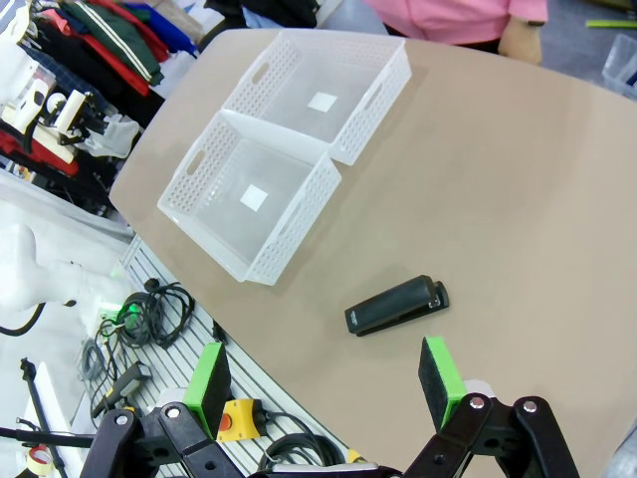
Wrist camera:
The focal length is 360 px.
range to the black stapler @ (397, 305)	38.2 cm
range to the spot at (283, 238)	48.6 cm
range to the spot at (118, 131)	59.6 cm
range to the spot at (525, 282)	36.5 cm
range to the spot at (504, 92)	44.7 cm
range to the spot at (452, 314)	39.6 cm
